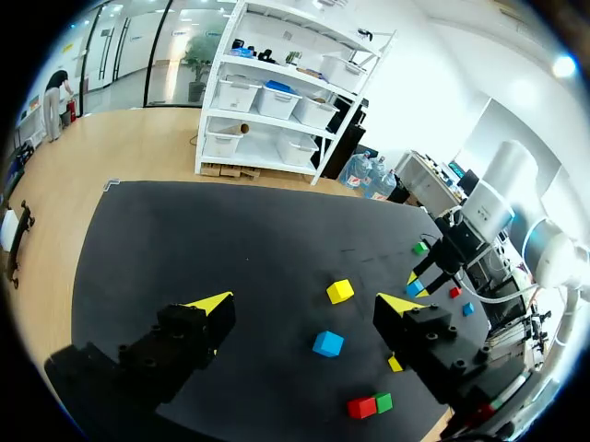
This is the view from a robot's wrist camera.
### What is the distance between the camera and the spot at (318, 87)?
Around 1.50 m.

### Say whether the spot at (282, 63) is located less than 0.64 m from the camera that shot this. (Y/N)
N.

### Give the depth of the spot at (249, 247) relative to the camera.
Around 0.32 m.

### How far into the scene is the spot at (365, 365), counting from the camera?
Around 0.25 m.

